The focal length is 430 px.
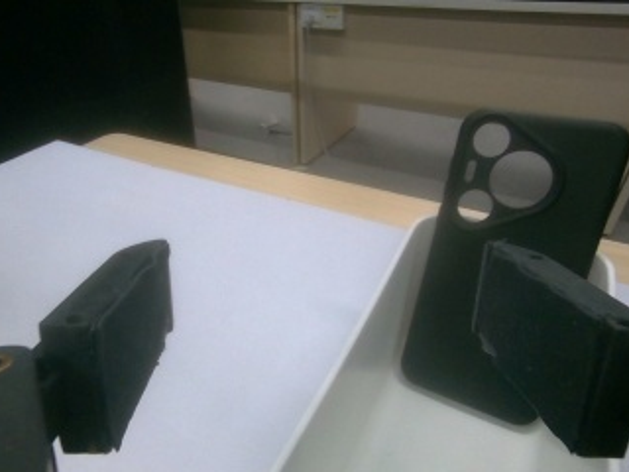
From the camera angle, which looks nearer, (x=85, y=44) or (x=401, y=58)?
(x=85, y=44)

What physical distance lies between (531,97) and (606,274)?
4.712 ft

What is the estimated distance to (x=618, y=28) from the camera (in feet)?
4.10

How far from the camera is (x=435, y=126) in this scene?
2.25m

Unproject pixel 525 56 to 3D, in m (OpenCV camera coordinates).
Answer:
(0.662, -0.567, 1.387)

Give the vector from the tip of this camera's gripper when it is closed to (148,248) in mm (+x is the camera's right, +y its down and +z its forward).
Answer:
(-36, -4, -25)

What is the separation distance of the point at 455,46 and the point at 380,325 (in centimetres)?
147.3

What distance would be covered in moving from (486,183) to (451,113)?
1470mm

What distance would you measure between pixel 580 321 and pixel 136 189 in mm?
484

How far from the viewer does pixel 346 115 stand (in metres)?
2.18

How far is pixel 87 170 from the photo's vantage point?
52.0 cm

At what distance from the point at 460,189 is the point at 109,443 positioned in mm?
214

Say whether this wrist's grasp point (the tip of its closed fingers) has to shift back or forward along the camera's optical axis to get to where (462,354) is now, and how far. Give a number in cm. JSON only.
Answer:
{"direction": "forward", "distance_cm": 13.7}

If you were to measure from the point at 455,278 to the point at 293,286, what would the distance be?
0.457 feet

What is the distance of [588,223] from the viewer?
0.22 meters

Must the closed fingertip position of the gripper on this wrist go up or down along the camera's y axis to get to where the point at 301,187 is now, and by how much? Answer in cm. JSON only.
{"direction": "up", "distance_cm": 6.5}

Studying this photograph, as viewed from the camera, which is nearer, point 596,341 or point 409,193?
point 596,341

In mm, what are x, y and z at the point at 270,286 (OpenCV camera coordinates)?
(-37, 41, 346)

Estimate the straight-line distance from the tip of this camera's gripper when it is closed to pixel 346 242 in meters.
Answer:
0.28

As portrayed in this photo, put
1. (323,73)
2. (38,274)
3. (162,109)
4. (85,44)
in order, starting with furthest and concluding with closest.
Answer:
(323,73) → (162,109) → (85,44) → (38,274)

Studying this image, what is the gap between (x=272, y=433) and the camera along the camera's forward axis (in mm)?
243

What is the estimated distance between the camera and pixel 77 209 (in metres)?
0.44

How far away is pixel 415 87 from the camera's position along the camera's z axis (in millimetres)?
1584

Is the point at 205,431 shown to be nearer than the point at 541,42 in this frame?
Yes

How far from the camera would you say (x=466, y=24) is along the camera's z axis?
1401 millimetres

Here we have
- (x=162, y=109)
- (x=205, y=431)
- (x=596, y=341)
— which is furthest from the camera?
(x=162, y=109)

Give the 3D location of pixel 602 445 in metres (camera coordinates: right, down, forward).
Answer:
(0.045, 0.033, 0.070)
